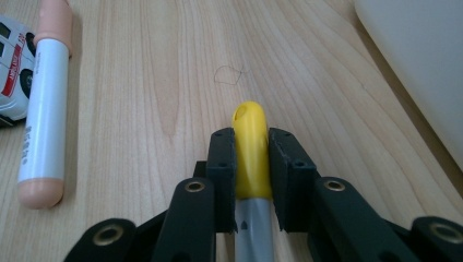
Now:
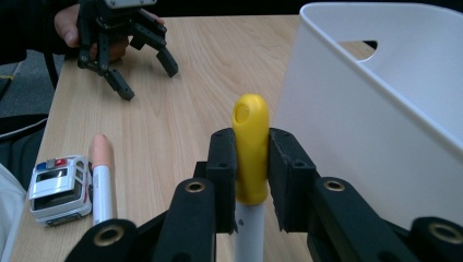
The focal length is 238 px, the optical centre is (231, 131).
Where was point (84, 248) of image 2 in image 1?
on the gripper
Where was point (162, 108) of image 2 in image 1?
out of view
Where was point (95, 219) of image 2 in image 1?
[27, 126]
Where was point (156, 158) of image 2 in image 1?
[150, 39]
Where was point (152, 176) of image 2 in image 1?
[141, 65]
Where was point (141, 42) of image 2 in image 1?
out of view
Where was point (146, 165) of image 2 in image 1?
[133, 48]
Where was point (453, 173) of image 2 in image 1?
out of view
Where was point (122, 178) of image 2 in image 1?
[92, 66]
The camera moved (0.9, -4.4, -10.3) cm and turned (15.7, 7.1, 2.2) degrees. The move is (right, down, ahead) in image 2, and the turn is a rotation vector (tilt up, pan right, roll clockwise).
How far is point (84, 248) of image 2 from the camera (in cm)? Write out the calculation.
Match in image 1: it moves with the camera, so can't triangulate
Estimated depth ≈ 5.2 cm
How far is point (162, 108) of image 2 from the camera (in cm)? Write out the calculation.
Match in image 1: out of view, so can't triangulate
Estimated depth ≈ 31.2 cm
